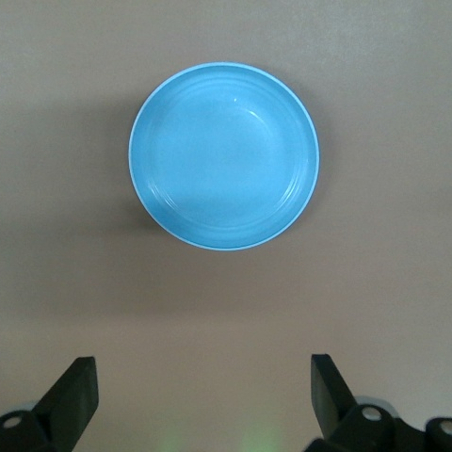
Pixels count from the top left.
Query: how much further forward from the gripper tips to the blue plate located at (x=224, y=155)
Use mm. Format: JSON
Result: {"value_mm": 243}
